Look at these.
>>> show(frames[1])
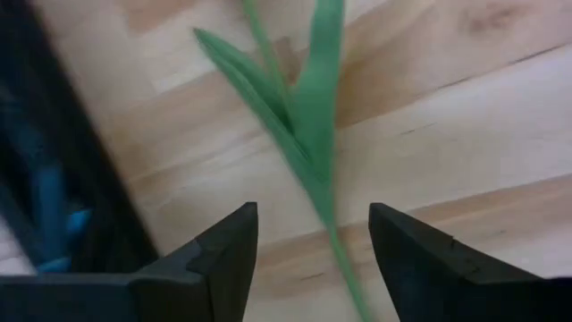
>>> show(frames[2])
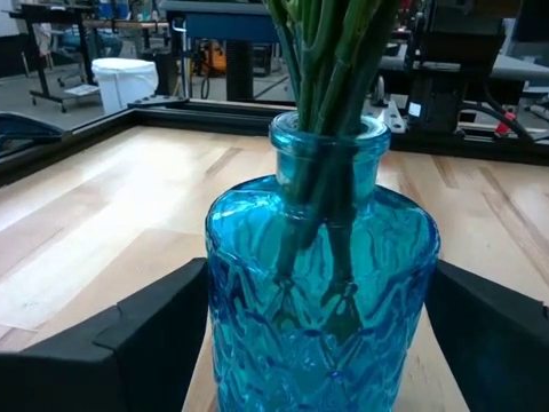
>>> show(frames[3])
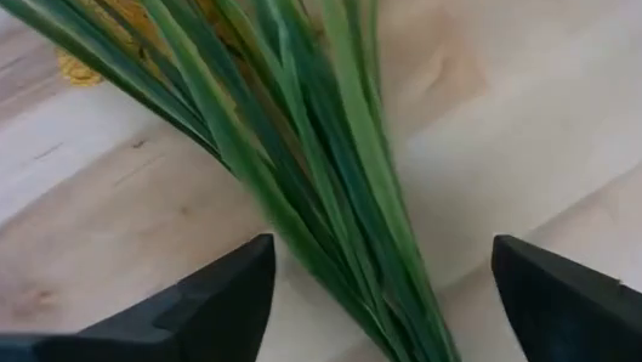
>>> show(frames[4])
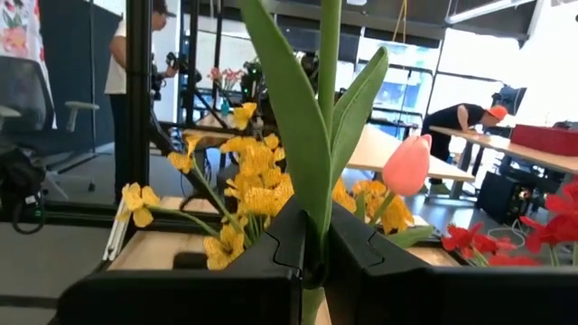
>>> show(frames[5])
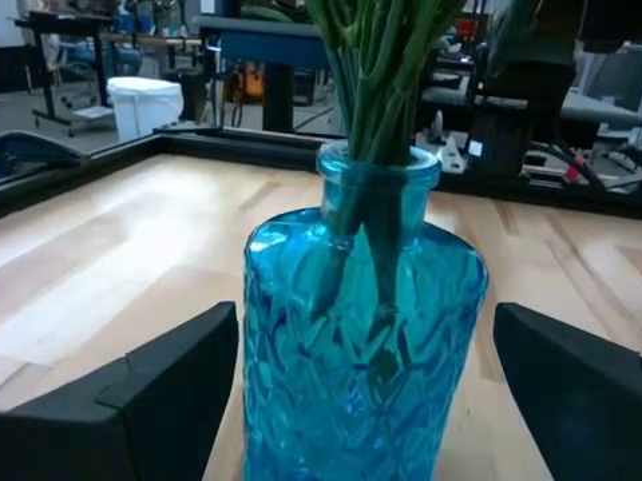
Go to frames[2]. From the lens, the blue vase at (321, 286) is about 8.5 cm away.
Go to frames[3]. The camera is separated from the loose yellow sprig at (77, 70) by 10.7 cm.
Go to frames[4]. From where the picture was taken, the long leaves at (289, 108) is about 8.3 cm away.
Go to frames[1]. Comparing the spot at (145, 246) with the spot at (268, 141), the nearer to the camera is the spot at (268, 141).
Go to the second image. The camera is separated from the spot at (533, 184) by 34.0 cm.
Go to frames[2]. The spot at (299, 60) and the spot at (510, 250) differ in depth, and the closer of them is the spot at (299, 60).
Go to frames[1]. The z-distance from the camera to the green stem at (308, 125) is 12.0 cm.
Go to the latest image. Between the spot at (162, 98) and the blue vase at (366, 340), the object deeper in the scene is the spot at (162, 98).
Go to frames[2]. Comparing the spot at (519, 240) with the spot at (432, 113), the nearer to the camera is the spot at (519, 240).
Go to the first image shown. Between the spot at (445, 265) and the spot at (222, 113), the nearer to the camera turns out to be the spot at (445, 265).
